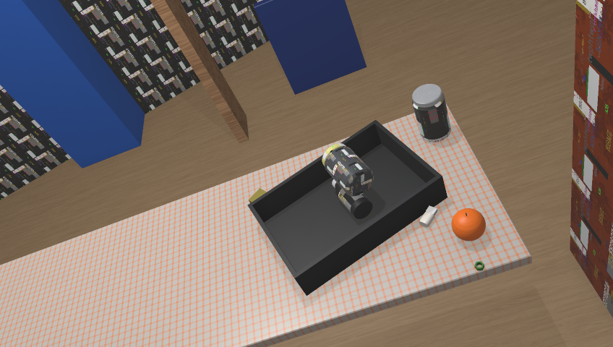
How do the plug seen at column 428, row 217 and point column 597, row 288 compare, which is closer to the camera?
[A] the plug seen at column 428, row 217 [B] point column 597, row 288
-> A
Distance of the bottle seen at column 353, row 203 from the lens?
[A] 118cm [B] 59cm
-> A
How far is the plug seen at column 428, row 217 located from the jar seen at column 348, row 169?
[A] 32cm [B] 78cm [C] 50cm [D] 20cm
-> D
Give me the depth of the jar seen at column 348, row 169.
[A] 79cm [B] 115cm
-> B
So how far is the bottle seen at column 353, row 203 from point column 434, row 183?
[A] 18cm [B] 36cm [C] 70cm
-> A
